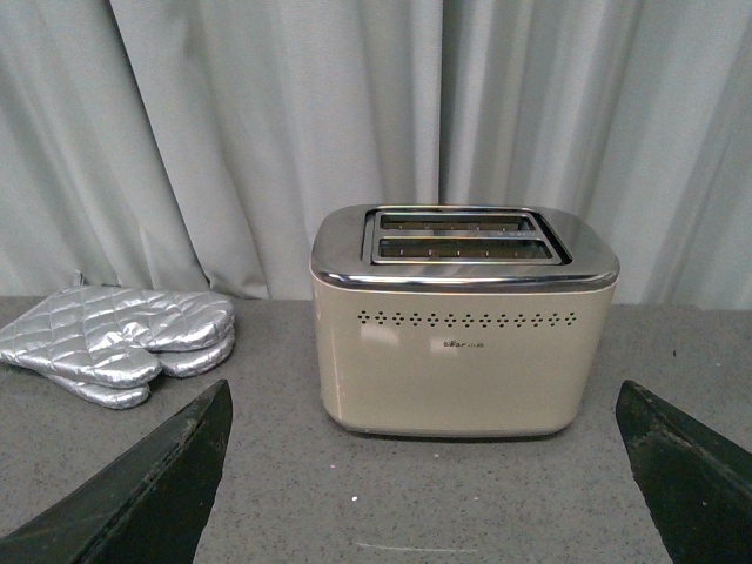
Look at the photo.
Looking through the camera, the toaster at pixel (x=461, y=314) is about 35.2 centimetres away.
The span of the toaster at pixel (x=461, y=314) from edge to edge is 23.0 centimetres.
